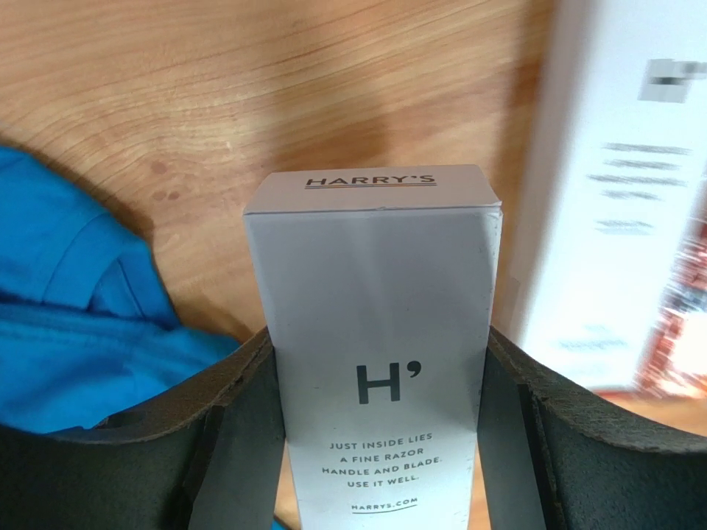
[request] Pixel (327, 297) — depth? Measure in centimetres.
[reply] 10.7 centimetres
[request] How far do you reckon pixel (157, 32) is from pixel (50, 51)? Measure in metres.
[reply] 0.036 metres
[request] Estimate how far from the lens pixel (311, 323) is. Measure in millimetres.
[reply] 110 millimetres
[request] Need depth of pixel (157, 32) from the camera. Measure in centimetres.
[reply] 16.2 centimetres
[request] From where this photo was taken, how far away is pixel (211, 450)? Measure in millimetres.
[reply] 73 millimetres
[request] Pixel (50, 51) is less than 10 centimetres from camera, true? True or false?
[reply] False
